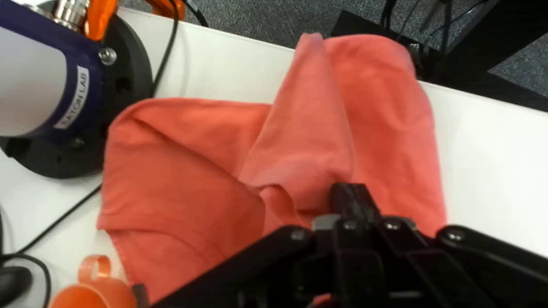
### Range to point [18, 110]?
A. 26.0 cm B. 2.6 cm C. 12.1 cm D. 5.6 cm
A

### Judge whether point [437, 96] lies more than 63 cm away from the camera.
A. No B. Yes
A

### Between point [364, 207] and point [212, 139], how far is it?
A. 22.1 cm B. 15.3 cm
B

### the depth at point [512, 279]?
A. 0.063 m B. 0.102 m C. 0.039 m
B

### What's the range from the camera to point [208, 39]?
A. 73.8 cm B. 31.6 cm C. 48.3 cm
B

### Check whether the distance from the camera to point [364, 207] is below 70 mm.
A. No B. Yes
A

